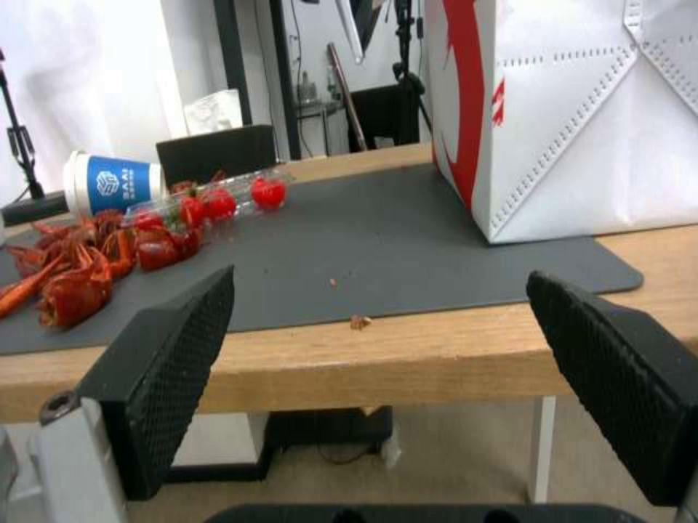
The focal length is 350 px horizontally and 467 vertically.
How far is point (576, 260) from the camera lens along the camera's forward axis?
22.8 cm

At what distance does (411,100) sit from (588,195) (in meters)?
2.019

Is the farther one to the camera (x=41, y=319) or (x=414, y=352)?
(x=41, y=319)

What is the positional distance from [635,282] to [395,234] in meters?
0.175

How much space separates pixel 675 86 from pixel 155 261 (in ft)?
1.403

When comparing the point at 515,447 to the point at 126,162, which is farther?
the point at 515,447

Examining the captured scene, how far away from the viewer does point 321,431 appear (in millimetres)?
1348

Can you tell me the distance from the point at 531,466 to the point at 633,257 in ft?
3.351

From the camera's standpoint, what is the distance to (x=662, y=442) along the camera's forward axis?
7.2cm

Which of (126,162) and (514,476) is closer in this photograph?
(126,162)

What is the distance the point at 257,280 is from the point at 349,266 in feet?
0.253

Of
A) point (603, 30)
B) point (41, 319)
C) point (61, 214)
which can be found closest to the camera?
point (603, 30)

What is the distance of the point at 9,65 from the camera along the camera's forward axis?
81.9cm

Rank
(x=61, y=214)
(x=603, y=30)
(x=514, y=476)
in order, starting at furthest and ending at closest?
(x=514, y=476)
(x=61, y=214)
(x=603, y=30)

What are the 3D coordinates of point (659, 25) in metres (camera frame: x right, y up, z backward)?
(0.188, 0.111, -0.218)

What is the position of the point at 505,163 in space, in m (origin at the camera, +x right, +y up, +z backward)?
(0.105, 0.053, -0.245)

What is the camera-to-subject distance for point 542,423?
1.008 m

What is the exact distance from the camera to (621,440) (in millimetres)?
83

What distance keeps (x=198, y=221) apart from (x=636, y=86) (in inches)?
16.79

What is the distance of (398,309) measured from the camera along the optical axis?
0.700ft

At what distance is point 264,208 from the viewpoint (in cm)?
46.9

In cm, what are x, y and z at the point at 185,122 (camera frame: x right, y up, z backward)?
(-40.5, 25.5, -83.6)

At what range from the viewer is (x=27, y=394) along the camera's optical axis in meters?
0.222
